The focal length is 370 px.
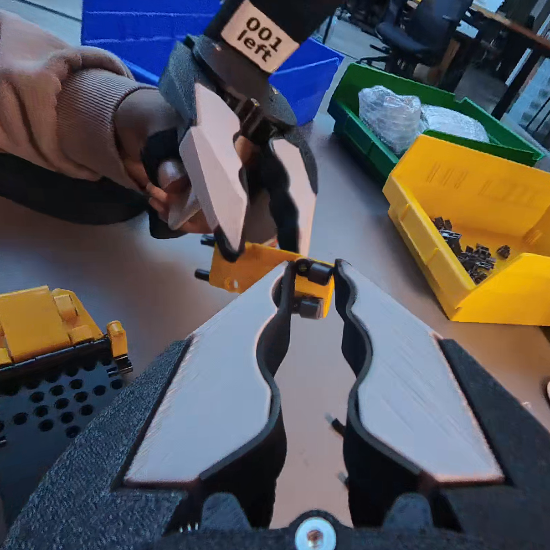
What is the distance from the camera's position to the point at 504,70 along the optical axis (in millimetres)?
4673

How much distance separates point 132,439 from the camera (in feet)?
0.234

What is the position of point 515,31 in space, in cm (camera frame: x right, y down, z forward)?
(179.1, -178.2, 265.2)

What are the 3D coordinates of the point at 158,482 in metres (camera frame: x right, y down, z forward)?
(-0.019, 0.036, 0.063)

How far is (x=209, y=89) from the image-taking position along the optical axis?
0.207m

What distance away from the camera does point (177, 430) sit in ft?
0.236

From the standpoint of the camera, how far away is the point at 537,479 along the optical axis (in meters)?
0.055

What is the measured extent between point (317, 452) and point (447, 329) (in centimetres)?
19.7

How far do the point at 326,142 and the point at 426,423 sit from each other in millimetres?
584

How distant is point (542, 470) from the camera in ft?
0.186

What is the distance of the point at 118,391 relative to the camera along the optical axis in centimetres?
19.7

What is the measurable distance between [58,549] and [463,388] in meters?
0.077

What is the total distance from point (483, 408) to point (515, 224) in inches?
22.65

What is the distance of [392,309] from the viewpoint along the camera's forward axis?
102mm

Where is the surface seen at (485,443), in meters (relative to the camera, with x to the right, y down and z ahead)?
(0.040, 0.032, 0.062)

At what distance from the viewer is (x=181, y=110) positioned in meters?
0.184
